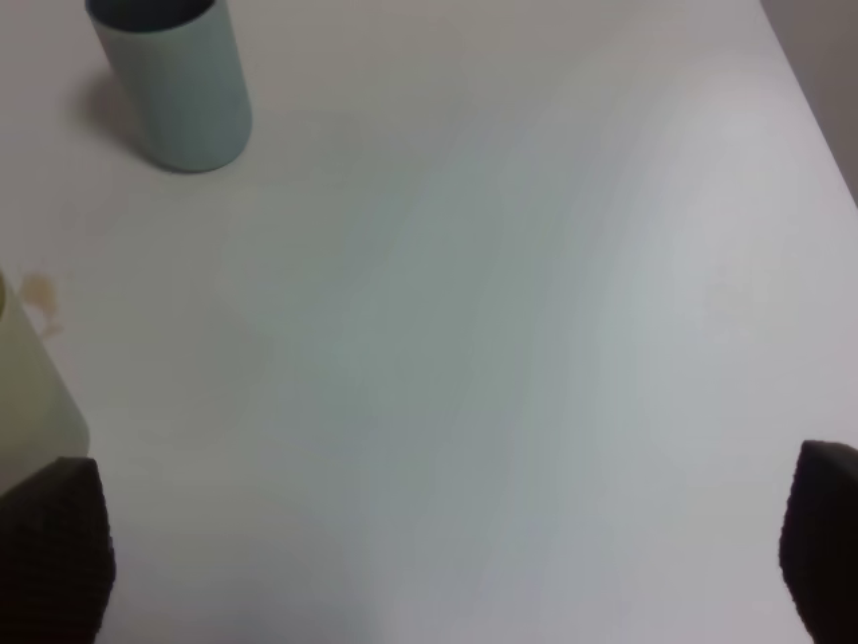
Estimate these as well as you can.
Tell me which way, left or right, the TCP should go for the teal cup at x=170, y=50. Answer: That's left.
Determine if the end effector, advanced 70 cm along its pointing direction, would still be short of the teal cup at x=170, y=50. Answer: No.
